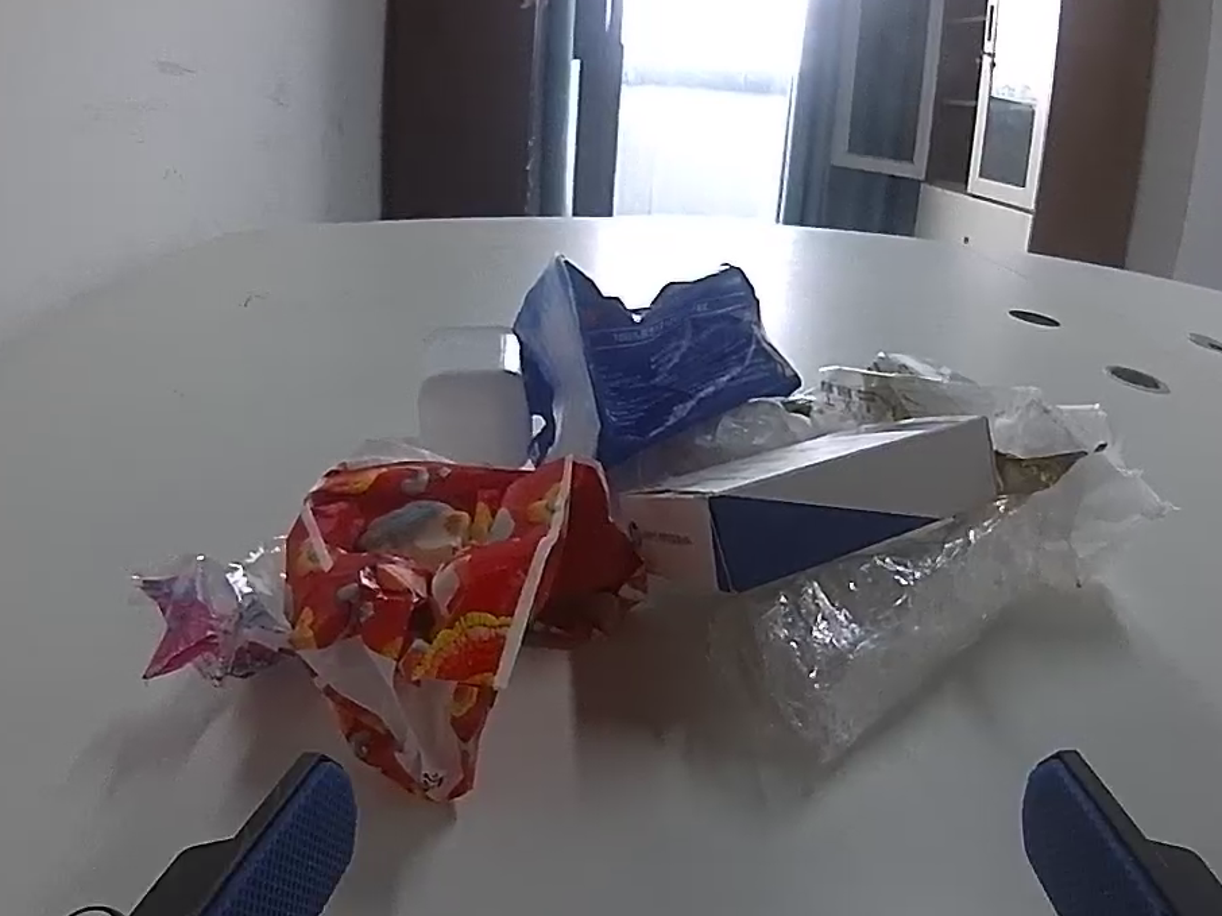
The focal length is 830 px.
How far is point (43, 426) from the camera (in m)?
0.45
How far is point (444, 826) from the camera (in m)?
0.22
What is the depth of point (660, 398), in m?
0.34
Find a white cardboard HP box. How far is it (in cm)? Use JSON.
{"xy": [769, 516], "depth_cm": 25.2}
